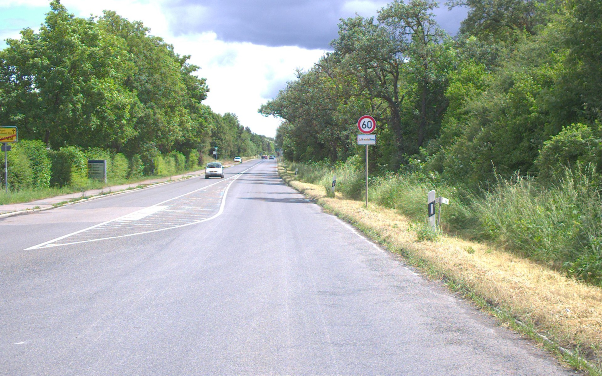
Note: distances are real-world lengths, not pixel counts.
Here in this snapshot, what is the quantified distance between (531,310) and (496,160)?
1940 cm

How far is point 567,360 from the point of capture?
330 inches

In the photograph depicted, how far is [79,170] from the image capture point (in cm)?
6136

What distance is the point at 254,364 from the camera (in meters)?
8.21

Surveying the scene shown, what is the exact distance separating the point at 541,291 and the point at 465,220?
1360cm

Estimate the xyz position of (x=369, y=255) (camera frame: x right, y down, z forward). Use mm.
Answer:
(1187, 1204, 18169)

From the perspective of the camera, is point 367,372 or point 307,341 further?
point 307,341

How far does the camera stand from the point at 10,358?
825 centimetres

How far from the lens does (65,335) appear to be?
9.47m

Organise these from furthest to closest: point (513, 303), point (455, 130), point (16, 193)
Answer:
1. point (16, 193)
2. point (455, 130)
3. point (513, 303)

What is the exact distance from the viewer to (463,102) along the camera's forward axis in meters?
37.5

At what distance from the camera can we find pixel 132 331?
981 cm

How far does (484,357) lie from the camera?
28.5ft

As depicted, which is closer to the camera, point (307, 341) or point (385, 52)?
point (307, 341)

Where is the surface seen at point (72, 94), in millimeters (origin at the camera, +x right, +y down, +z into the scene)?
(-11981, -4730, 56809)

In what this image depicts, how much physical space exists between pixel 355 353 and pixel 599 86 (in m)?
15.9

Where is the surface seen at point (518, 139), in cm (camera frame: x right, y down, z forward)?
(569, -116, 2783)

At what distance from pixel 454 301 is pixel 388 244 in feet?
27.3

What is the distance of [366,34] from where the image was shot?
148ft

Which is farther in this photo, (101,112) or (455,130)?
(101,112)

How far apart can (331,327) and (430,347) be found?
1311mm

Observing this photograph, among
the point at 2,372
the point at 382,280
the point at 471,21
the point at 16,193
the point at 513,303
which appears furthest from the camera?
the point at 471,21

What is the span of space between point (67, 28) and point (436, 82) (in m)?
21.7
